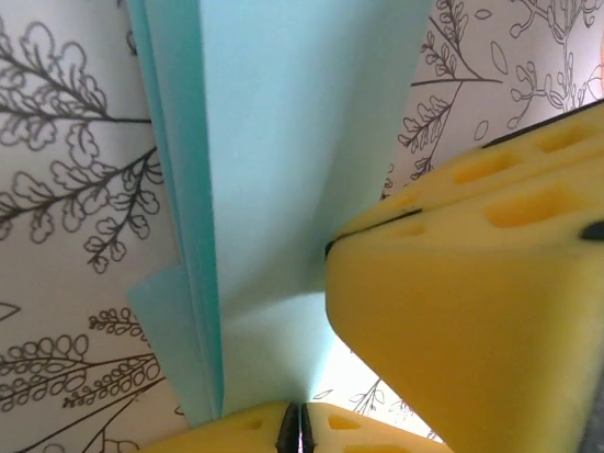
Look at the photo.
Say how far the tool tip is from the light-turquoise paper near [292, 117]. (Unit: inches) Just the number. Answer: 2.5
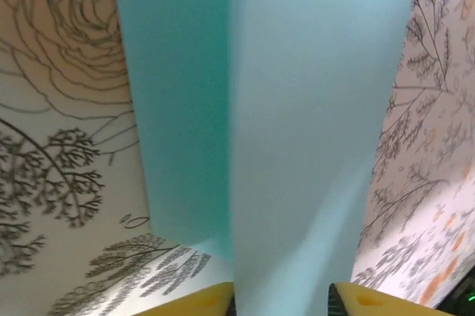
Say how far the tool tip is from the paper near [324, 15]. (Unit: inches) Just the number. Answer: 3.0
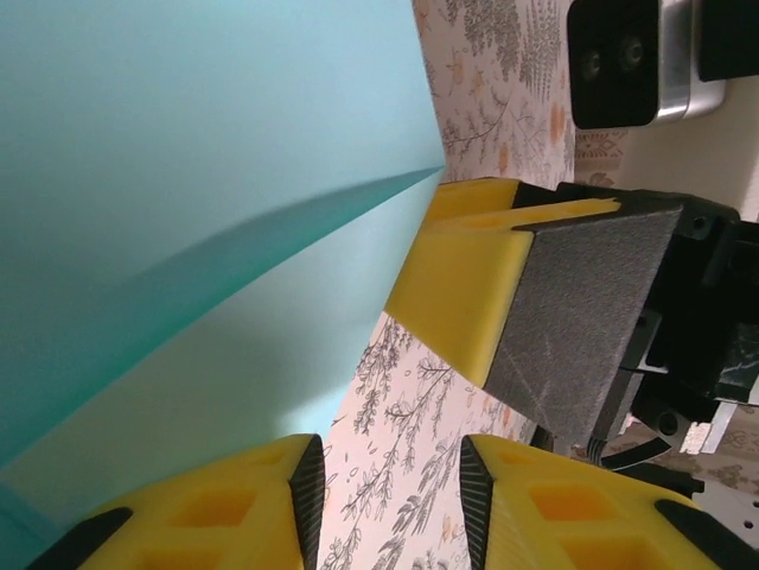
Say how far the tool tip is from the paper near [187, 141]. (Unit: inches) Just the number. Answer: 2.7
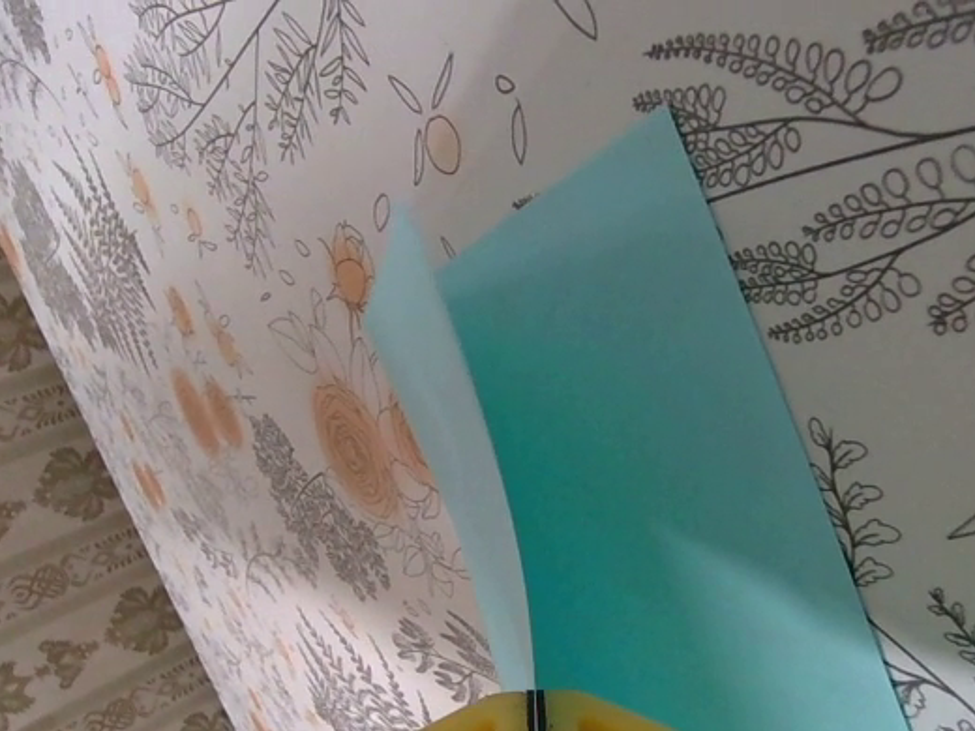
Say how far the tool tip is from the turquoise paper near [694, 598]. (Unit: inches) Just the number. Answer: 1.4
